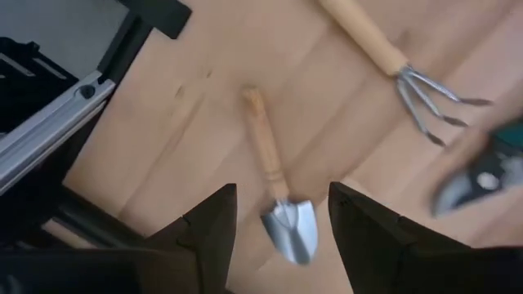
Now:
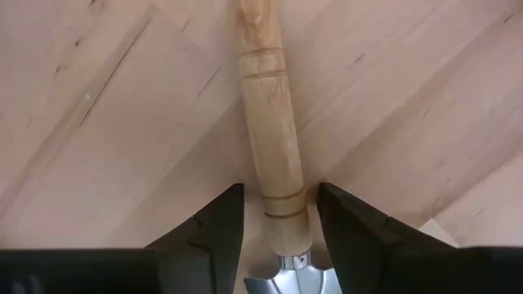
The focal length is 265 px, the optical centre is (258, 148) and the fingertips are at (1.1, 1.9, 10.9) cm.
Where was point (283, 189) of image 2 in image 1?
[272, 166]
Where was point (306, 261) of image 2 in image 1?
[287, 200]
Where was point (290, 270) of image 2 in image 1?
[280, 205]
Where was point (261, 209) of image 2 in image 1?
[264, 177]
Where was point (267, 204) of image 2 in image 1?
[266, 174]
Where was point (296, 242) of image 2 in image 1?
[281, 191]
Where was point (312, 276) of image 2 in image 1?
[292, 208]
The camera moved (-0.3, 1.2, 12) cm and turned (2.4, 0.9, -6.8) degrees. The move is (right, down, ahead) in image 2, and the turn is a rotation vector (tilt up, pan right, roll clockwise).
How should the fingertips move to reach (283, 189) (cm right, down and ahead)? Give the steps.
Same point in image 1: (272, 166)
Lens distortion: small, but the point shifts too little to triangulate reliably
Depth ≈ 9.5 cm
Right of the camera = (x − centre x) × depth ÷ focal length = (283 − 258) × 9.5 ÷ 265 = 0.9 cm
Down from the camera = (y − centre y) × depth ÷ focal length = (189 − 148) × 9.5 ÷ 265 = 1.5 cm
From the fingertips = (right, down, depth) − fingertips = (0.9, 1.5, 9.5) − (1.1, 1.9, 10.9) = (-0.2, -0.4, -1.4) cm
Would closing now pinch that exact spot? yes
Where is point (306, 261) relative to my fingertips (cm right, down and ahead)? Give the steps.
Same point in image 1: (287, 200)
Lens distortion: small
Without the rotation = (287, 200) rotated by (-2.4, -0.9, 6.8) degrees = (276, 214)
Shift in y = 214 − 261 = -47 px
Pixels from centre = 214 − 148 = 66 px
Depth = (focal length × move down − pixels from centre × move ahead) ÷ shift = (265 × 1.2 − 66 × 12) ÷ (-47) = (318 − 792) ÷ (-47) = -474 ÷ (-47) = 10.1 cm
Right of the camera = (x − centre x) × depth ÷ focal length = (306 − 258) × 10.1 ÷ 265 = 1.8 cm
Down from the camera = (y − centre y) × depth ÷ focal length = (261 − 148) × 10.1 ÷ 265 = 4.3 cm
From the fingertips = (right, down, depth) − fingertips = (1.8, 4.3, 10.1) − (1.1, 1.9, 10.9) = (0.7, 2.4, -0.8) cm
Would closing now pinch that exact spot? no
